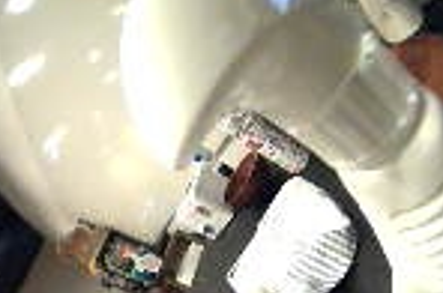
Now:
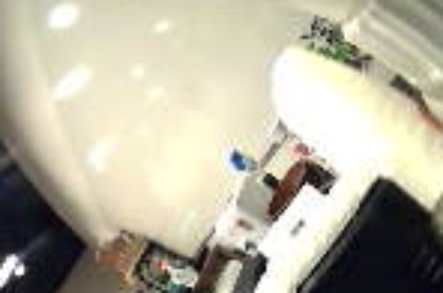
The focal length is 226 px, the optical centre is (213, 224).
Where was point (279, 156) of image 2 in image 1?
[233, 149]
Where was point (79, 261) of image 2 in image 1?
[39, 256]
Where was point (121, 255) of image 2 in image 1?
[82, 246]
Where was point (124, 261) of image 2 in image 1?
[85, 252]
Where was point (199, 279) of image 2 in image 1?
[162, 264]
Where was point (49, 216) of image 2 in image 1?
[5, 213]
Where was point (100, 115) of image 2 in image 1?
[57, 106]
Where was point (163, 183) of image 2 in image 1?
[121, 172]
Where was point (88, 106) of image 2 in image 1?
[44, 97]
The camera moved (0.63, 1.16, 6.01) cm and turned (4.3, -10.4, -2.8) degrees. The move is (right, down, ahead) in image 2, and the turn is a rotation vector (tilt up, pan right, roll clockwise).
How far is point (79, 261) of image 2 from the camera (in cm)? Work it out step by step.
Same point in image 1: (39, 256)
Lens distortion: too large to triangulate
Estimated depth: about 593.6 cm
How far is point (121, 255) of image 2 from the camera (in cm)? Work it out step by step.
Same point in image 1: (82, 246)
Lens distortion: too large to triangulate
Estimated depth: about 242.3 cm
